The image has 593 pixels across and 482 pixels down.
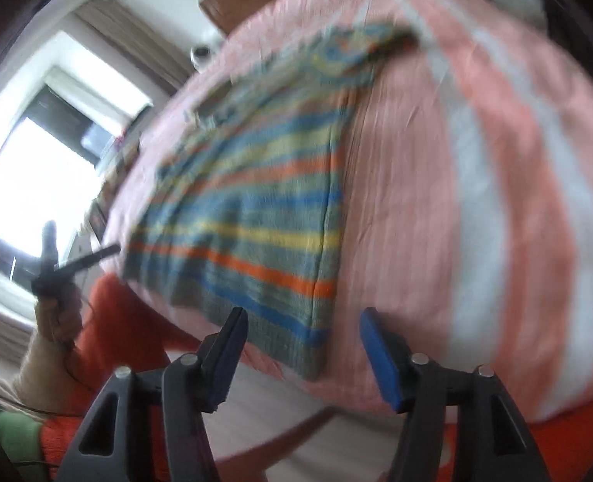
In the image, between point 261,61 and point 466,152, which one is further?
point 261,61

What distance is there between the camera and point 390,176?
0.530 feet

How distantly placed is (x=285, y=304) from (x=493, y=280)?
14.3 cm

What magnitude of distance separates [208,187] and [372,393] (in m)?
0.270

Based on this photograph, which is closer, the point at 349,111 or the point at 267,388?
the point at 349,111

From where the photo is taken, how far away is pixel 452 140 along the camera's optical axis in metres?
0.134

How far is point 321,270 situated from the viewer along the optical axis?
0.163 m

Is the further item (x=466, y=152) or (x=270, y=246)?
(x=270, y=246)

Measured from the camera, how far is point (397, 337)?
8.6 centimetres

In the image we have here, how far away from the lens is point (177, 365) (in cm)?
6.7

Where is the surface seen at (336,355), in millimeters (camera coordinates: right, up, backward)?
(27, -78, -148)

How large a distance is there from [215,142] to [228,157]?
0.071 meters

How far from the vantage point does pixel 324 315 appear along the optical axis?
0.155 meters

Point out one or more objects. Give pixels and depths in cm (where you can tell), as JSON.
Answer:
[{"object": "headboard", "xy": [236, 4]}, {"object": "bed", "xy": [472, 179], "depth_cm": 12.0}, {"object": "bright window", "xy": [38, 170]}, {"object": "striped sweater", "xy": [255, 224], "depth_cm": 20.7}]

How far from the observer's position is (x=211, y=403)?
0.059 meters

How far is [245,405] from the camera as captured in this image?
652 millimetres

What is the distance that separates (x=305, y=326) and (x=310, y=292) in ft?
0.081

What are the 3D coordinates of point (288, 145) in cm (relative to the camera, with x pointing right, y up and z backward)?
(-0.8, 8.9, -20.9)
